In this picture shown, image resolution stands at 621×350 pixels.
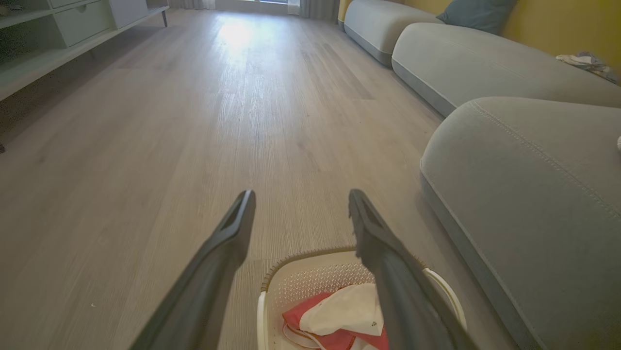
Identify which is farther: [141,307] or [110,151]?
[110,151]

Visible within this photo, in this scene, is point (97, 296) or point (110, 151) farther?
point (110, 151)

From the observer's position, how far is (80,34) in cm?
99.4

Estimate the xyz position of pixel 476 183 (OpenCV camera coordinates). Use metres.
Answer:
(0.359, 0.033, 0.503)

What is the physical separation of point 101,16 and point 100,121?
25.81 inches

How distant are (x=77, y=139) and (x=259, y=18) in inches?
97.06

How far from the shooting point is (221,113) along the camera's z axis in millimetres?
1018

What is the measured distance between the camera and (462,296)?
535mm

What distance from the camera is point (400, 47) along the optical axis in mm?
1486

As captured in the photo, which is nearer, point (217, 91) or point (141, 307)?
point (141, 307)

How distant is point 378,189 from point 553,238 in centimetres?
44.4

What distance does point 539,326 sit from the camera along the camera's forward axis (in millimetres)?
368

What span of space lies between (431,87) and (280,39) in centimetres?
140.0

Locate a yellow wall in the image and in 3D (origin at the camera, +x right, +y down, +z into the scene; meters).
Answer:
(557, 24), at (1.219, -0.702, 1.081)

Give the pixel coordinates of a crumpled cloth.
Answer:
[587,60]

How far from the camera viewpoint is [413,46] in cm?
135.3

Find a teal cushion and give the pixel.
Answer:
(476, 12)

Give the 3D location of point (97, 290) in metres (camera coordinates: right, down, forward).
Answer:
(-0.431, 0.250, 0.465)

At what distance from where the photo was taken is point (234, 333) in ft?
1.426

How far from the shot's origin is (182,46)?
5.383 ft
